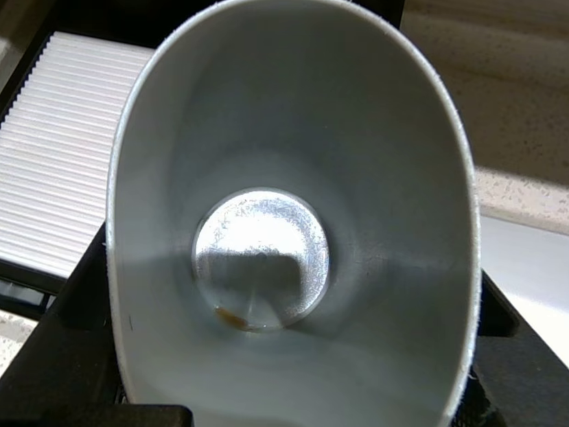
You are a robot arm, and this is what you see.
Operator: the depth at pixel (282, 12)? A rough figure will do.
Robot: 9 centimetres.
Operator: Tell me which of pixel (506, 135) and pixel (443, 108) sits nearer to the lens.
Robot: Pixel (443, 108).
Operator: Distance of pixel (156, 376) from the lens? A rough figure will do.
Robot: 9 centimetres.
